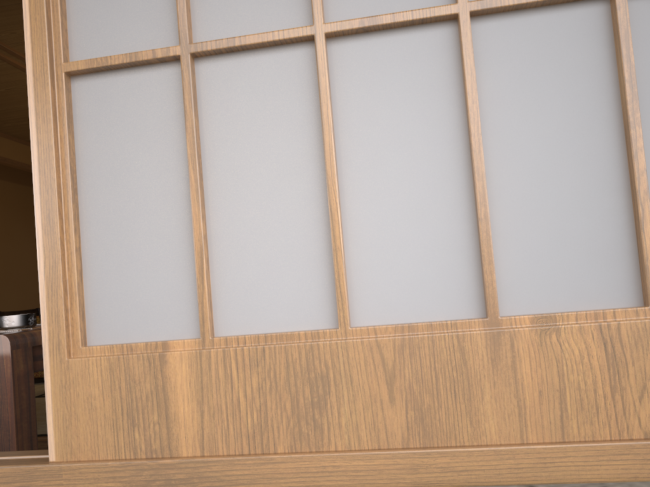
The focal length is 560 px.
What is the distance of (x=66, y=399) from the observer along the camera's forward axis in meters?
0.54

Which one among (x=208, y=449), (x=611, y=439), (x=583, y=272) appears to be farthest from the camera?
(x=583, y=272)

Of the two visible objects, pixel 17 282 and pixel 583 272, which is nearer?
pixel 583 272

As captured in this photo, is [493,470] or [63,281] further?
[63,281]

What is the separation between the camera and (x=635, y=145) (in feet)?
1.59

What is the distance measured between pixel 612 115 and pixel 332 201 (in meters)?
3.25

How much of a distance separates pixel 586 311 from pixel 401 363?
16 centimetres

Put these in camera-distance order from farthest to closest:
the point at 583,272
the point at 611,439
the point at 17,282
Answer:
the point at 17,282 → the point at 583,272 → the point at 611,439

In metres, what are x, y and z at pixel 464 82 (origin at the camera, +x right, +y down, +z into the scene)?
(0.13, -0.16, 0.51)

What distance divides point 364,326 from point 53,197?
33cm

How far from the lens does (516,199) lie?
344 cm

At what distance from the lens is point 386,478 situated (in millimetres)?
490

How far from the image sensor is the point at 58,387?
1.79 ft

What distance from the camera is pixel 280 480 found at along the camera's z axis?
504mm

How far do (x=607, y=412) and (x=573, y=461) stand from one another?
50 millimetres

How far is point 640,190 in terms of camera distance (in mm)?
481

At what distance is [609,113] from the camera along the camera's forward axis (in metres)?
3.40

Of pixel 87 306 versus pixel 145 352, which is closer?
pixel 145 352

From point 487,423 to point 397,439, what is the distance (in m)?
0.08

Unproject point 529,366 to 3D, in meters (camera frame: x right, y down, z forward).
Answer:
(0.18, 0.10, 0.48)

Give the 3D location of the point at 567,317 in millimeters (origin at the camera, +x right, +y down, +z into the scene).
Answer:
(210, 54, 486)

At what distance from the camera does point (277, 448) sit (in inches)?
20.1

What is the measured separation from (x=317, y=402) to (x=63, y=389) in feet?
0.82
